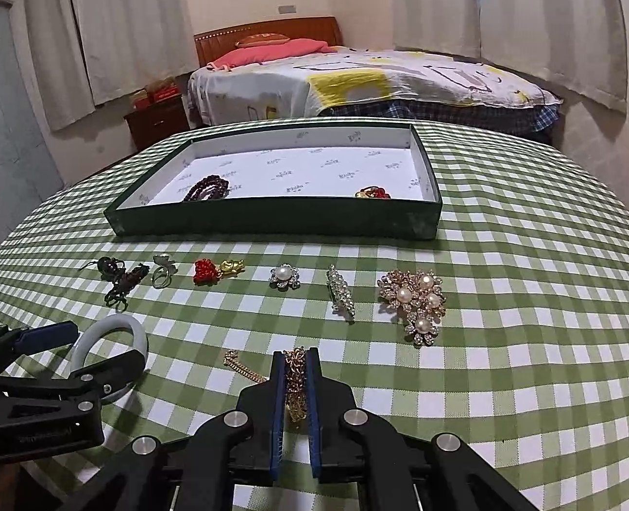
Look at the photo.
[request] Distance of the point at column 255, row 44 from the lens?
[reply] 188.9 cm
[request] How far away does the point at column 288, row 256 sit from the point where this was shot?
[reply] 22.9 cm
[request] Of the point at column 344, row 405 and the point at column 102, row 109, which one is farther from the camera?
[reply] the point at column 102, row 109
